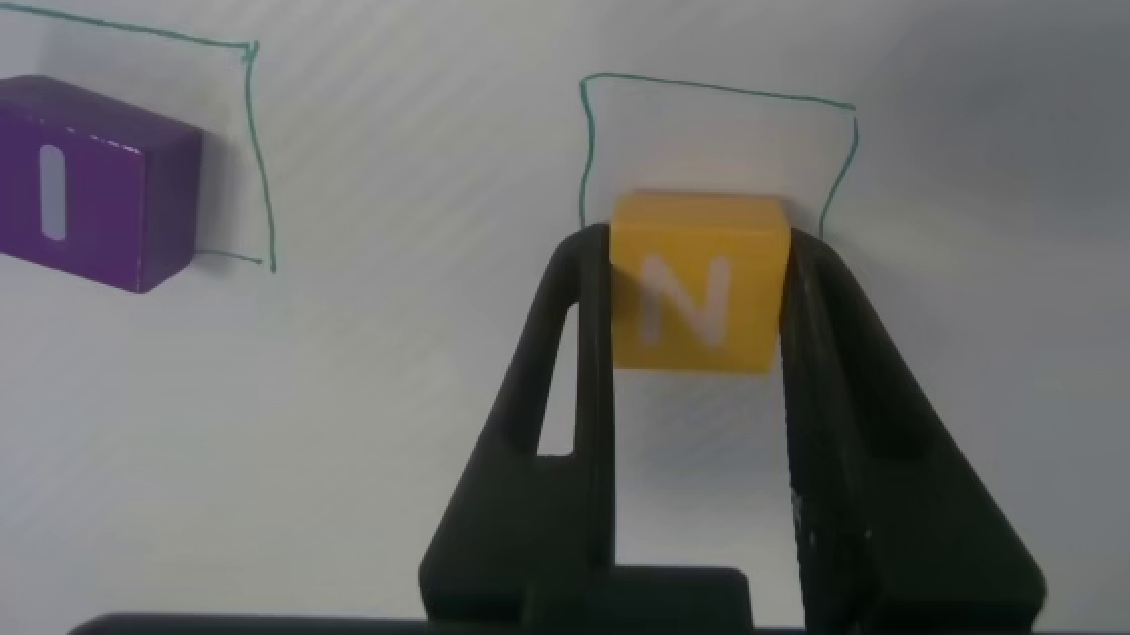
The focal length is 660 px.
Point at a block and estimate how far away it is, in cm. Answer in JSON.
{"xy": [101, 162], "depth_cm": 10.8}
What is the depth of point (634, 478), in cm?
15.3
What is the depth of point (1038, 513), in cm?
15.7
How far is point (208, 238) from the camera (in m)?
0.129
